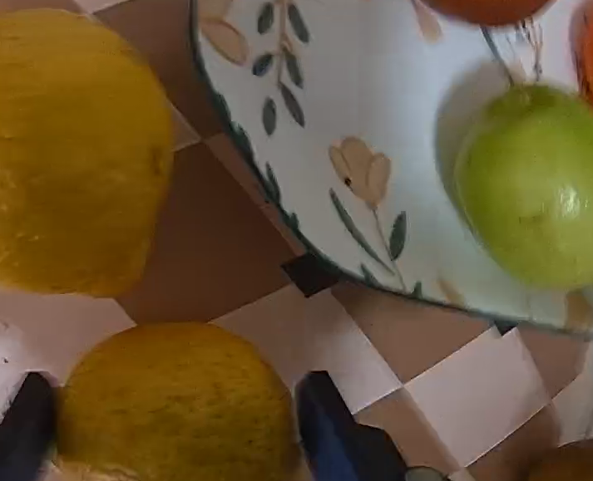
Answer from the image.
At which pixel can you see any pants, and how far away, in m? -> I'd need a view that shows the pants, and this one doesn't.
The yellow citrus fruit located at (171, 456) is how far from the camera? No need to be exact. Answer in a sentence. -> The range from the camera to the yellow citrus fruit located at (171, 456) is 0.09 metres.
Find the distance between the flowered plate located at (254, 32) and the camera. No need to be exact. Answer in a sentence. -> The picture puts the flowered plate located at (254, 32) at a depth of 0.13 metres.
